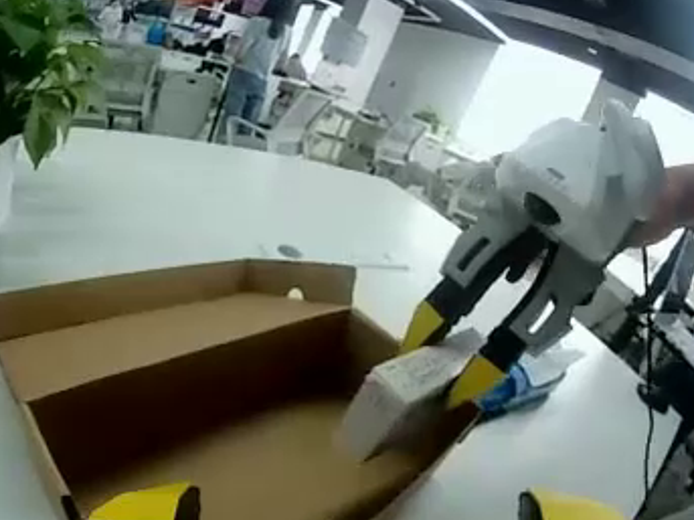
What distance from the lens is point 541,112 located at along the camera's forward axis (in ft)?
16.94

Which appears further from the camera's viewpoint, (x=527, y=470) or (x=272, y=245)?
(x=272, y=245)

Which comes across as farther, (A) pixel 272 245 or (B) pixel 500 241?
(A) pixel 272 245

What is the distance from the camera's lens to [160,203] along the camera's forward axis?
64.9 centimetres

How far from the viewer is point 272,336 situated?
0.32 m

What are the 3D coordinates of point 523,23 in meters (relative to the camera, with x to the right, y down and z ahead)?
(2.421, -3.414, 5.016)

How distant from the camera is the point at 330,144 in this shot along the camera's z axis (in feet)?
14.35

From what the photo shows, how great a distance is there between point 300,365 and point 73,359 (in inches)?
7.71

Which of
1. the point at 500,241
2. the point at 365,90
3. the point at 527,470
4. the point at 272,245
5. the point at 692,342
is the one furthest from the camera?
the point at 365,90

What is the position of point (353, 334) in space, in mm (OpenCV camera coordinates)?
(6, 68, 390)

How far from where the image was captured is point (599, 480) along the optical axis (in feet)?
1.39

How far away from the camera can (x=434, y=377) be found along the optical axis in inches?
9.23

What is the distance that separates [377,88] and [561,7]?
3458 millimetres

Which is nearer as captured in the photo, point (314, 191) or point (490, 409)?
point (490, 409)

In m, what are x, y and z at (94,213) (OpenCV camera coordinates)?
(-0.363, -0.077, 0.541)

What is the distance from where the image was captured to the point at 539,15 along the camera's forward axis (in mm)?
4342

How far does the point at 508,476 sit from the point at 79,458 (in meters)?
0.40

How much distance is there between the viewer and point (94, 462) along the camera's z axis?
0.733 ft

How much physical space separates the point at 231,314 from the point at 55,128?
0.869 feet

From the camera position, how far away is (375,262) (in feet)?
2.50

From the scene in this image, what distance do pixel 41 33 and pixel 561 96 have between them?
5989 mm

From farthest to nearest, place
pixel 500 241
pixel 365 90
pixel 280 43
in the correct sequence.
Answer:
pixel 365 90, pixel 280 43, pixel 500 241

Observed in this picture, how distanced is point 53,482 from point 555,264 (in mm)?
293
